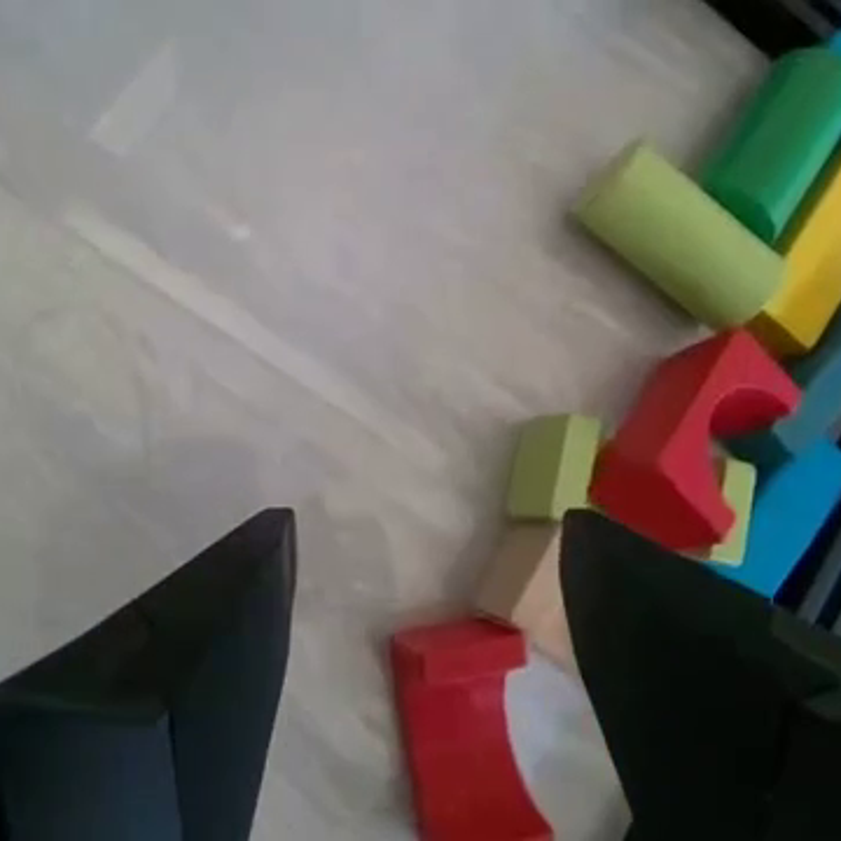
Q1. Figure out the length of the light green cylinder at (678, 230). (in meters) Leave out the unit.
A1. 0.064

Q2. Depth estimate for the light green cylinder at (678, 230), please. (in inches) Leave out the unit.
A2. 8.8

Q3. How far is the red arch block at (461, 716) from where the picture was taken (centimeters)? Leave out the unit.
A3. 21.4

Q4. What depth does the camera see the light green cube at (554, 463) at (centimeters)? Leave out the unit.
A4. 21.4

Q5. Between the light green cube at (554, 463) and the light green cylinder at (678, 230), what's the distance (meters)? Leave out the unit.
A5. 0.080

